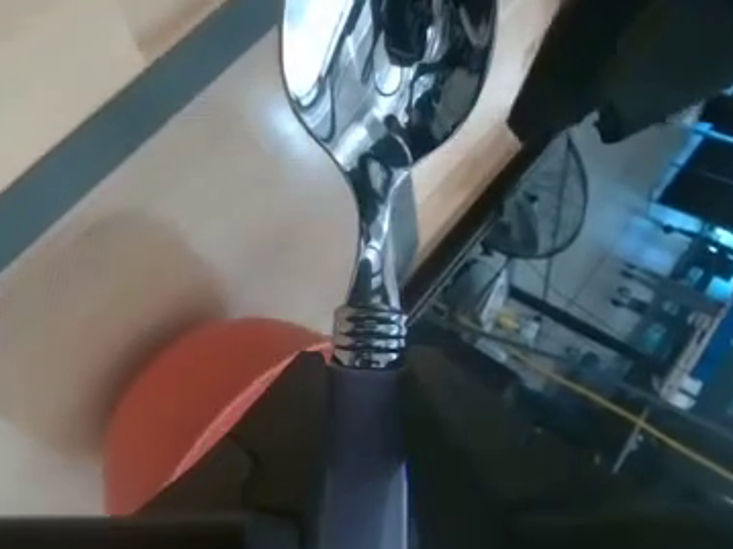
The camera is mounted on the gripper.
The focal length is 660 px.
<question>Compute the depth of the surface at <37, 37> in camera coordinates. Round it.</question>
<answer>20 cm</answer>
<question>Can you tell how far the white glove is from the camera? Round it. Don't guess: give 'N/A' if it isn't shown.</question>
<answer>N/A</answer>
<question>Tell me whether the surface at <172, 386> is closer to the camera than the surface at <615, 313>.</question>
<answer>yes</answer>
